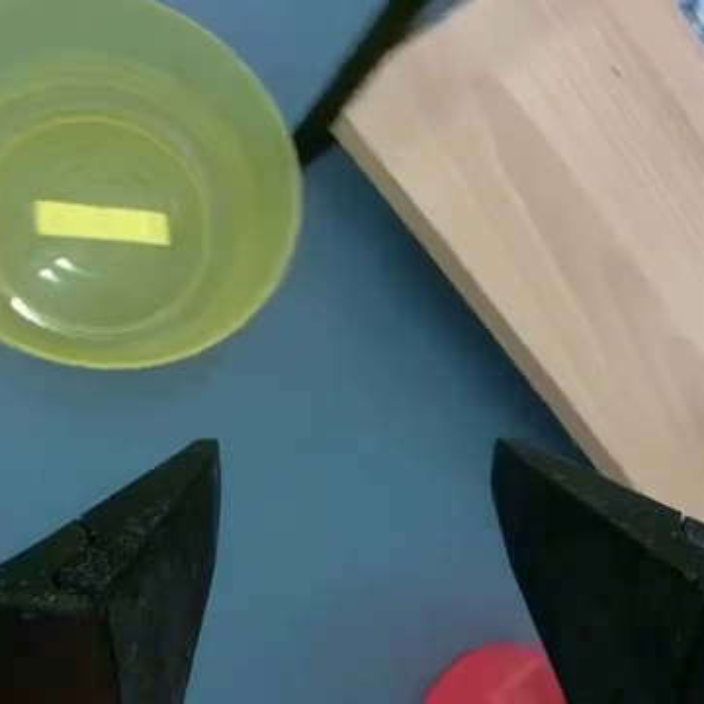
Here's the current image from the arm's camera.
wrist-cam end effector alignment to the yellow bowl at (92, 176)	Left by 87mm; up by 38mm
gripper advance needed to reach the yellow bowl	144mm
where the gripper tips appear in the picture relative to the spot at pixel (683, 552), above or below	Above
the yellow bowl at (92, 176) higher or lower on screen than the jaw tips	Higher
